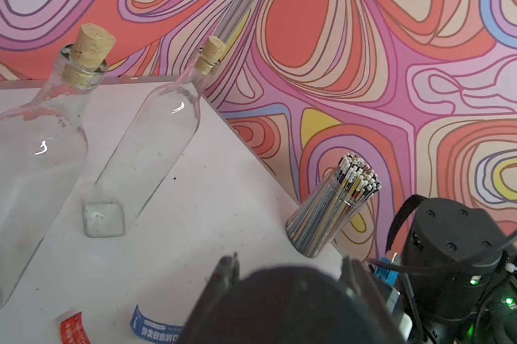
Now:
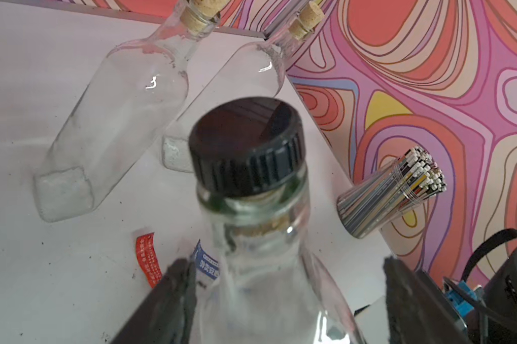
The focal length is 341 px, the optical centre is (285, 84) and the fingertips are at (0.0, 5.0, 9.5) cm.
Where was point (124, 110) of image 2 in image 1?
[18, 185]
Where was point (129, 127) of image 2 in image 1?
[26, 201]
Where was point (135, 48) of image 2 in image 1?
[16, 115]
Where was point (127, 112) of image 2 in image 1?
[21, 185]
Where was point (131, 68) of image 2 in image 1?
[17, 137]
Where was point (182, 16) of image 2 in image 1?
[64, 74]
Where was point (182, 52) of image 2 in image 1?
[73, 110]
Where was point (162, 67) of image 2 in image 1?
[51, 128]
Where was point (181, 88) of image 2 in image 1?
[82, 147]
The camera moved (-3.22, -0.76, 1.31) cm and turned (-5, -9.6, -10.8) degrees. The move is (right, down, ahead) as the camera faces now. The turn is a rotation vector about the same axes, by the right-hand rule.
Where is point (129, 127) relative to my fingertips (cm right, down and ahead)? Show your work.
In image 1: (26, 201)
Lens distortion: small
Corrected for the turn = (26, 201) rotated by (5, 9.6, 10.8) degrees = (98, 119)
Parallax in x = 98 − 129 = -31 px
Pixels from centre = 98 − 285 = -187 px
Depth = (focal length × move right − pixels from centre × move ahead) / parallax = (341 × (-3.22) − (-187) × 1.31) / (-31) = (-1098.02 − (-244.97)) / (-31) = -853.05 / (-31) = 27.5 cm
Right of the camera ≈ -12.6 cm
Down from the camera ≈ 3.3 cm
Offset = (right, down, depth) − fingertips = (-12.6, 3.3, 27.5) − (0.0, 5.0, 9.5) = (-12.6, -1.7, 18.0) cm
If I closed now, would that point be between the fingertips? no
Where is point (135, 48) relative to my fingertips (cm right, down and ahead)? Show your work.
In image 1: (16, 115)
Lens distortion: small
Corrected for the turn = (16, 115) rotated by (5, 9.6, 10.8) degrees = (100, 43)
Parallax in x = 100 − 135 = -35 px
Pixels from centre = 100 − 285 = -185 px
Depth = (focal length × move right − pixels from centre × move ahead) / parallax = (341 × (-3.22) − (-185) × 1.31) / (-35) = (-1098.02 − (-242.35)) / (-35) = -855.67 / (-35) = 24.4 cm
Right of the camera ≈ -10.8 cm
Down from the camera ≈ -2.4 cm
Offset = (right, down, depth) − fingertips = (-10.8, -2.4, 24.4) − (0.0, 5.0, 9.5) = (-10.8, -7.4, 14.9) cm
If I closed now, would that point be between the fingertips? no
